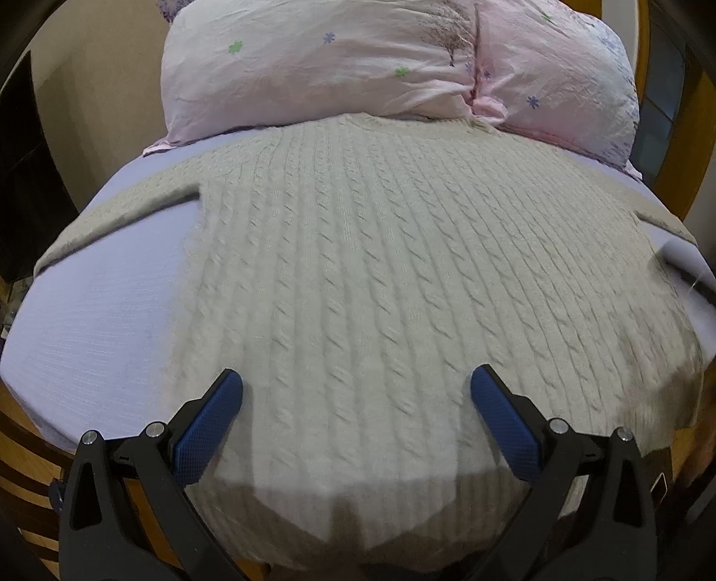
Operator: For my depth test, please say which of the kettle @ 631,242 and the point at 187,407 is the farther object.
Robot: not found
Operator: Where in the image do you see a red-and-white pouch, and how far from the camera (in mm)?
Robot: red-and-white pouch not found
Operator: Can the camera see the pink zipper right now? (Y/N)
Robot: N
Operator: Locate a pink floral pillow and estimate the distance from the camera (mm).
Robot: 394,67, 275 mm
